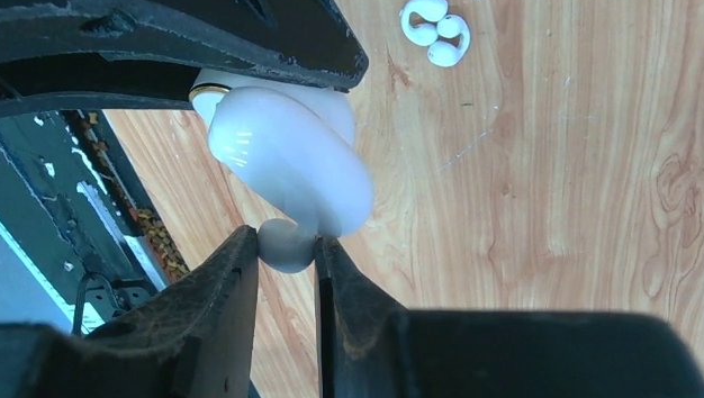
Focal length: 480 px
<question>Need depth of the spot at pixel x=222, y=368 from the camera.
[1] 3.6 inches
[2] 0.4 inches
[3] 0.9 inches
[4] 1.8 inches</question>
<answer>1</answer>
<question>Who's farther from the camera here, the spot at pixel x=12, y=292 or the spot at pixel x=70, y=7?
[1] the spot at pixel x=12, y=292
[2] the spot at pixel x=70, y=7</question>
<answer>1</answer>
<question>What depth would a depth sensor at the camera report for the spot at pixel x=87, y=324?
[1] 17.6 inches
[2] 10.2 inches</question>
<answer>1</answer>
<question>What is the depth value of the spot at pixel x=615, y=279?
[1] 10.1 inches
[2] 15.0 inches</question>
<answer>2</answer>
